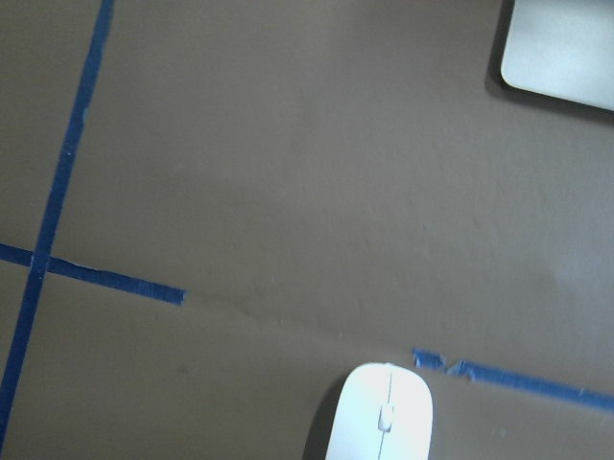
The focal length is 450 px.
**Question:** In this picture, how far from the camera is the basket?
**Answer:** I can't spot any basket.

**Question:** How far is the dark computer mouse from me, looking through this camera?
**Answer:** I can't spot any dark computer mouse.

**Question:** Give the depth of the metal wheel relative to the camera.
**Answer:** I'd need a view that shows the metal wheel, and this one doesn't.

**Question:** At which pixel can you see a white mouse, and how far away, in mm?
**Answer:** 384,422, 253 mm

